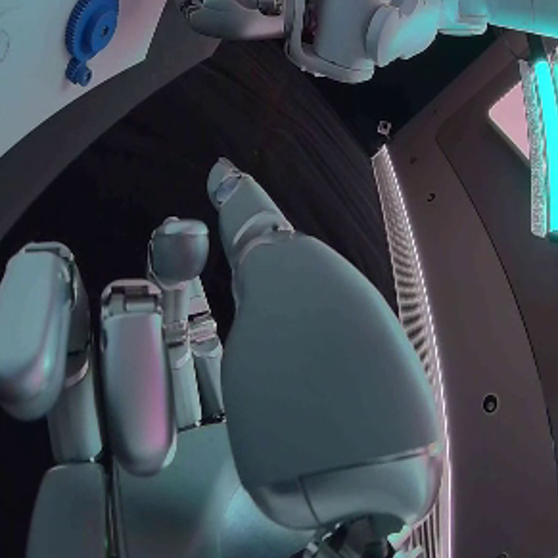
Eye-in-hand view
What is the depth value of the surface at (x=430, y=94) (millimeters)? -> 2616 millimeters
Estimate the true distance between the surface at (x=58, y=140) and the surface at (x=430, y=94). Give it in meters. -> 3.627 meters
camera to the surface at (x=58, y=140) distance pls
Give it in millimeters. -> 227 millimeters
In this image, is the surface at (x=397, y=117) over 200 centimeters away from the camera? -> Yes
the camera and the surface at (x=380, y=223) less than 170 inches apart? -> Yes
